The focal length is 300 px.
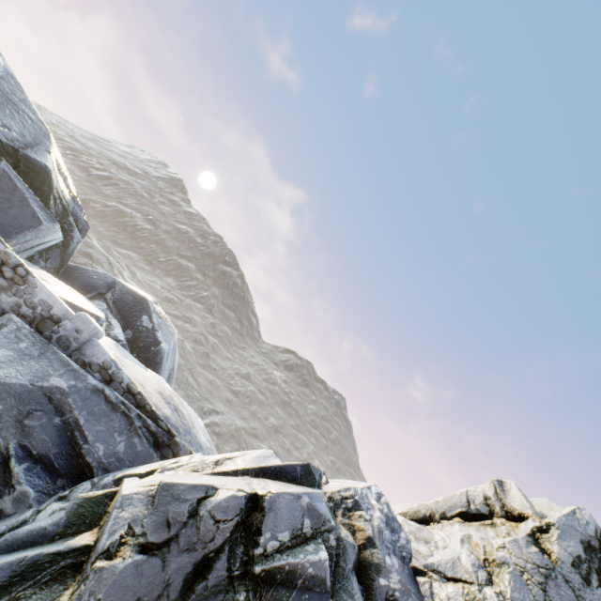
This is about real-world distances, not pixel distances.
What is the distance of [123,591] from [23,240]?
41.1ft

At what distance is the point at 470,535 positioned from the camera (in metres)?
5.22

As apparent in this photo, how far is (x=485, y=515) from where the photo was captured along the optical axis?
226 inches

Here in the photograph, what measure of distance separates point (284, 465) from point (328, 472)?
6941cm

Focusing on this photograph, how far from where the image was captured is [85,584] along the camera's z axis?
324 centimetres

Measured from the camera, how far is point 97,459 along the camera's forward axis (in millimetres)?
6066

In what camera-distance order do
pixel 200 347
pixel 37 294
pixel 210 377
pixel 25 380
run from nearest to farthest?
1. pixel 25 380
2. pixel 37 294
3. pixel 210 377
4. pixel 200 347

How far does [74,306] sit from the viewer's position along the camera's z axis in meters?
10.8

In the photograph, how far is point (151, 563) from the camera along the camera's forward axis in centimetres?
343

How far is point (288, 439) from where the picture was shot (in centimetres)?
5931

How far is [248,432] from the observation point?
44719 millimetres

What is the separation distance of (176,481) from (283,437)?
5811cm

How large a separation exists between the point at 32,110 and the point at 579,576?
21.7 metres

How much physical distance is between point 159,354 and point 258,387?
176ft

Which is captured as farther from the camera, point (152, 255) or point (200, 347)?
point (152, 255)

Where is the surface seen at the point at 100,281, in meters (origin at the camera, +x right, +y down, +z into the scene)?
(-11.31, -1.09, 16.95)

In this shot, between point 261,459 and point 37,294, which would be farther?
point 37,294

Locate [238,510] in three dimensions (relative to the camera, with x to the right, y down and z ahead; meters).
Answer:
(-0.83, 2.84, 4.07)

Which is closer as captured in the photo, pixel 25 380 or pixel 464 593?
pixel 464 593

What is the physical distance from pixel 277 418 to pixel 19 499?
6059cm

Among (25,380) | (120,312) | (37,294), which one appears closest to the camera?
(25,380)

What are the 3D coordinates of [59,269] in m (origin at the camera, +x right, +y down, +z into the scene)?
(-12.57, -1.64, 15.69)

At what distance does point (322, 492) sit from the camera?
5.02 m
